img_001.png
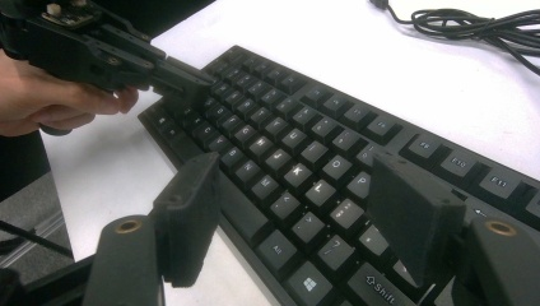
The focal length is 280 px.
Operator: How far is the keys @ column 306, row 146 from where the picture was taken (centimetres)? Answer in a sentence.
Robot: The estimated depth of the keys @ column 306, row 146 from the camera is 18.5 cm.
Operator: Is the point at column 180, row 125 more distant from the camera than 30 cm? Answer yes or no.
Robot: No
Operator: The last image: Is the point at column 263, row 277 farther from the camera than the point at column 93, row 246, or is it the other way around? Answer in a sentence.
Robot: As for the point at column 263, row 277 and the point at column 93, row 246, the farther away is the point at column 93, row 246.
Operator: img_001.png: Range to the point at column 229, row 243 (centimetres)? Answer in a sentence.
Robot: The point at column 229, row 243 has a depth from the camera of 17.4 cm.
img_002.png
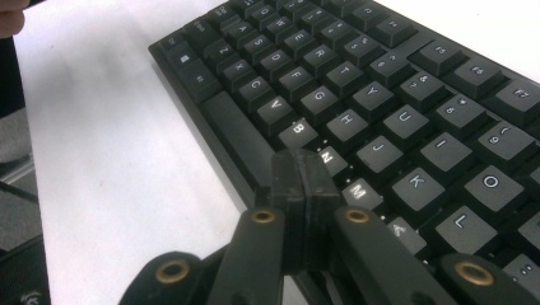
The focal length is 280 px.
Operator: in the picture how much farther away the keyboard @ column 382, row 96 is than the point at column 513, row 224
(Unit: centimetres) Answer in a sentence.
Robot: In this image, the keyboard @ column 382, row 96 is behind the point at column 513, row 224 by roughly 3.4 cm.
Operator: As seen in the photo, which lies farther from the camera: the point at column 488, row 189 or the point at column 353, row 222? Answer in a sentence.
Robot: In terms of distance to the camera, between the point at column 488, row 189 and the point at column 353, row 222 the larger belongs to the point at column 488, row 189.
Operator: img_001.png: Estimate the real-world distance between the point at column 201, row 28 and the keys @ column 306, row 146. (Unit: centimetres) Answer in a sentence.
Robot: The vector from the point at column 201, row 28 to the keys @ column 306, row 146 has a length of 30.1 cm.
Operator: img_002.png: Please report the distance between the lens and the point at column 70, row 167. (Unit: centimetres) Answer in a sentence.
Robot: Seen from the camera, the point at column 70, row 167 lies at a depth of 16.2 cm.
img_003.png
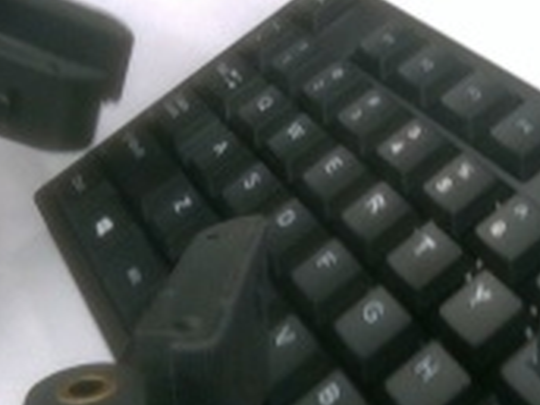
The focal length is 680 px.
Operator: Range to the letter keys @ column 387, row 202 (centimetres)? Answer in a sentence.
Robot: The letter keys @ column 387, row 202 lie at roughly 16.5 cm from the camera.
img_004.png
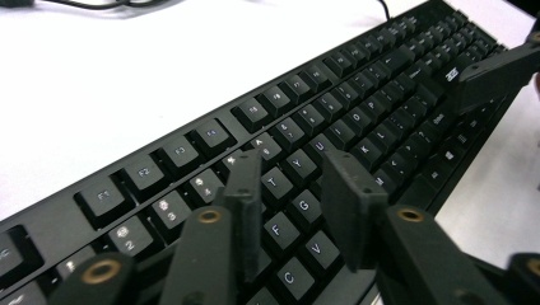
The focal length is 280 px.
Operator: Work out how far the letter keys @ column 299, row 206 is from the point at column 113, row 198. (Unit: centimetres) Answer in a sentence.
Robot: The vector from the letter keys @ column 299, row 206 to the point at column 113, row 198 has a length of 8.4 cm.
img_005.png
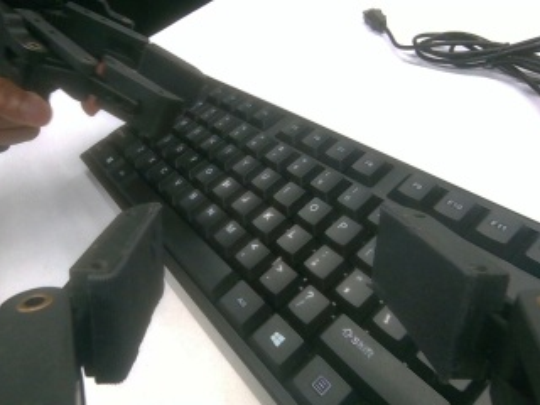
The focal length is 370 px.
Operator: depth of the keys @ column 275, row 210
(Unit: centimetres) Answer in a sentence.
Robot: The keys @ column 275, row 210 are at a depth of 20.0 cm.
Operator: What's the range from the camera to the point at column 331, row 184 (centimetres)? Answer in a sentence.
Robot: The distance from the camera to the point at column 331, row 184 is 19.5 cm.
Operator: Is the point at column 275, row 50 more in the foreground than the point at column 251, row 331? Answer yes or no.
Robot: No
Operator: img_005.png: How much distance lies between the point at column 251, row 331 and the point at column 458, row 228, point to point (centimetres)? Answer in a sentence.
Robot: Measured point to point, the point at column 251, row 331 and the point at column 458, row 228 are 10.0 cm apart.
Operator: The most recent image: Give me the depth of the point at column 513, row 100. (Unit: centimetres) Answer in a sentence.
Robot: As far as I can tell, the point at column 513, row 100 is 24.3 cm from the camera.
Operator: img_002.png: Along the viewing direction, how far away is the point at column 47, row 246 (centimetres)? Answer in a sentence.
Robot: The point at column 47, row 246 sits 13.8 cm from the camera.
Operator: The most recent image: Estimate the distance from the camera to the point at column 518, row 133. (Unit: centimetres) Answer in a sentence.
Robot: The point at column 518, row 133 has a depth from the camera of 22.3 cm.
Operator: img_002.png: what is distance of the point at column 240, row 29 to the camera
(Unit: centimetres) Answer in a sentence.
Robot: In camera coordinates, the point at column 240, row 29 has a depth of 17.0 cm.
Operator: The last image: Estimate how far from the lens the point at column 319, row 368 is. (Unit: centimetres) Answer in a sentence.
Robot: The camera is separated from the point at column 319, row 368 by 13.9 cm.
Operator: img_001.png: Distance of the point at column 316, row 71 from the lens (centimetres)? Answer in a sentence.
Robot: Looking through the camera, the point at column 316, row 71 is about 26.2 cm away.
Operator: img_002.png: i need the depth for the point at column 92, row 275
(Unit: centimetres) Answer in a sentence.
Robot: The point at column 92, row 275 is at a depth of 12.5 cm.
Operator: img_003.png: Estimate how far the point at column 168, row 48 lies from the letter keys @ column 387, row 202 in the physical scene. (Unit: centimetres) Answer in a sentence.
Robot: Measured in 3D, the distance from the letter keys @ column 387, row 202 to the point at column 168, row 48 is 14.9 cm.
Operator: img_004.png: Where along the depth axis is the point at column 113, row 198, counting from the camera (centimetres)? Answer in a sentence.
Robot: Measured from the camera, the point at column 113, row 198 is 11.6 cm away.
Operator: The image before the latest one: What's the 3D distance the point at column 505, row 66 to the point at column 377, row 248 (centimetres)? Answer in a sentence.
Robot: A string stretched from the point at column 505, row 66 to the point at column 377, row 248 would measure 13.1 cm.
